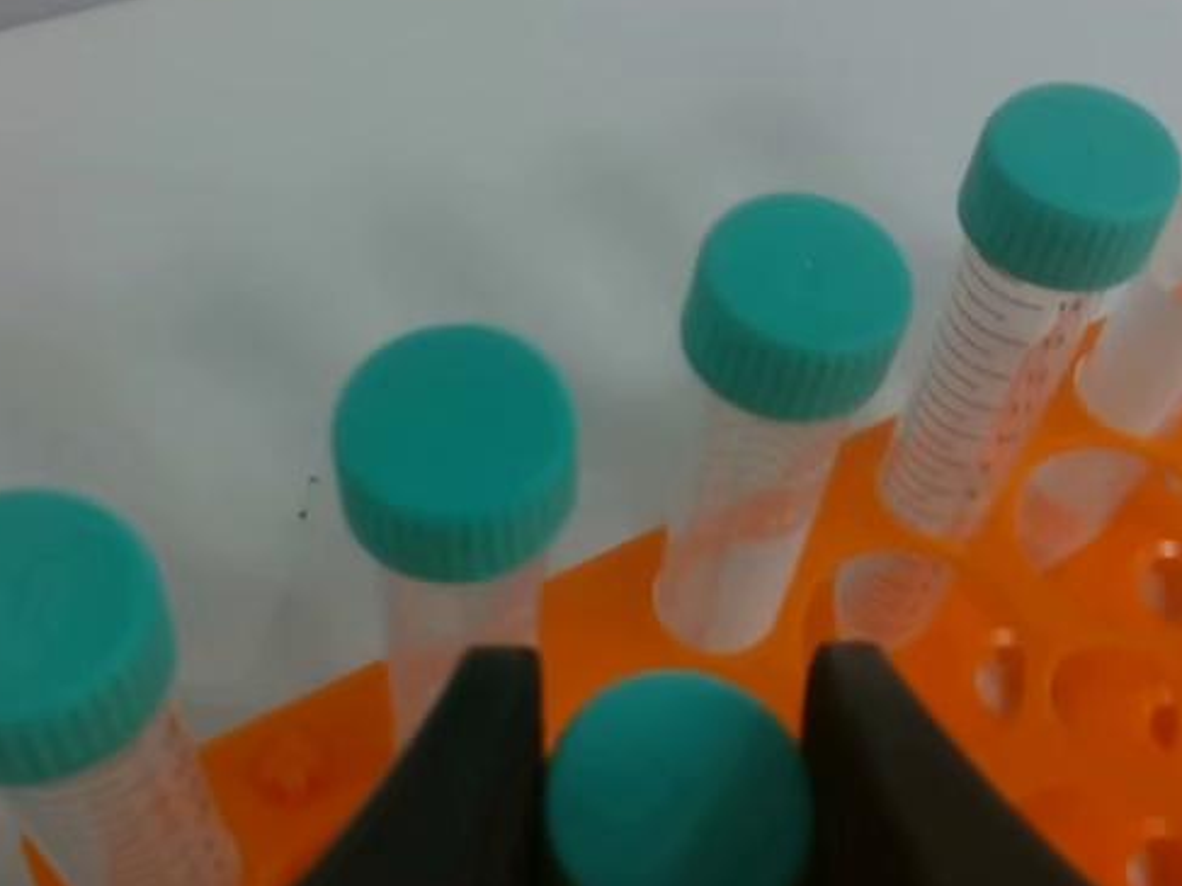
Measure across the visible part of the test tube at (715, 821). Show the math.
True span ≈ 1.9 cm
Edge pixels: (544, 821), (809, 821)
Apparent span = 809 - 544 = 265 px
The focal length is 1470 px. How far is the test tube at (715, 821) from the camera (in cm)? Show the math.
Distance from the camera = focal length × true span / apparent span = 1470 × 1.9 / 265 = 10.5 cm
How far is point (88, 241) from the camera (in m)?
0.315
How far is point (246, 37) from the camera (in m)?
0.360
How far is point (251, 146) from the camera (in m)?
0.339
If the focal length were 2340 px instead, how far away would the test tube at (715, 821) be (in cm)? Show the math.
Distance from the camera = focal length × true span / apparent span = 2340 × 1.9 / 265 = 16.8 cm
